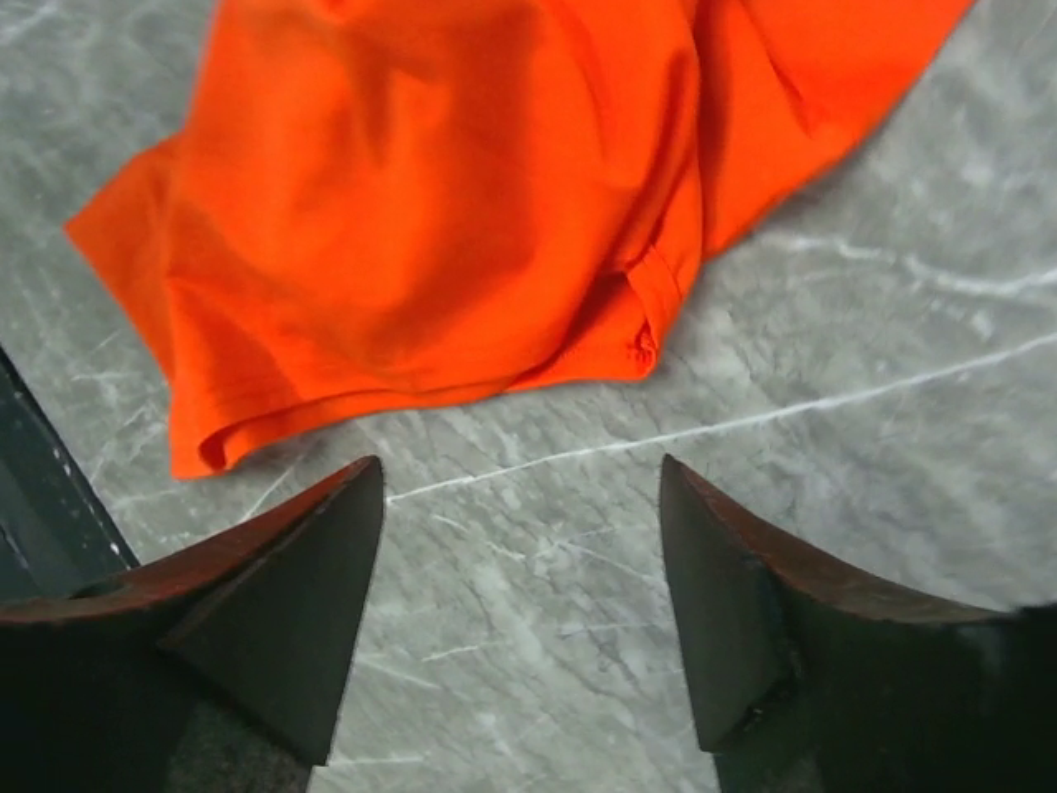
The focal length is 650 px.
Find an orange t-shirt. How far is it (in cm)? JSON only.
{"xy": [413, 202], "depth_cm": 22.1}
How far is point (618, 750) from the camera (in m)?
0.278
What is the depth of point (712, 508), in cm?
11.0
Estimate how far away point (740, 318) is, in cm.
24.2
